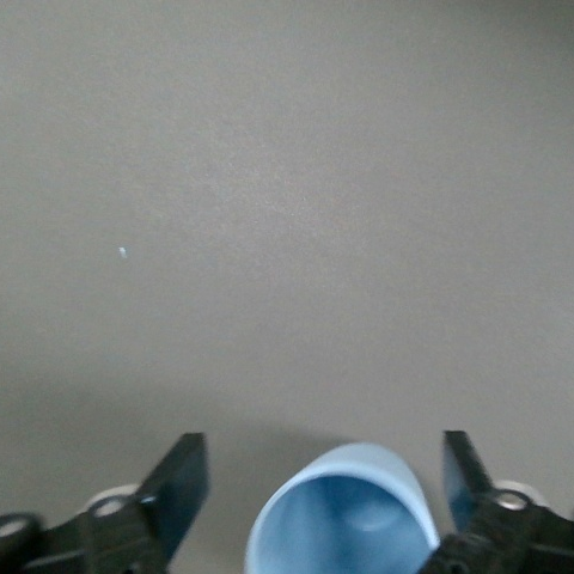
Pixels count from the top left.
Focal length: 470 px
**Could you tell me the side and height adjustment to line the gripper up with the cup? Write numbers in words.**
Zero centimetres to the right, nine centimetres down

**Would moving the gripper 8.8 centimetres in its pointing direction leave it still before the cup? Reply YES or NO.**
YES

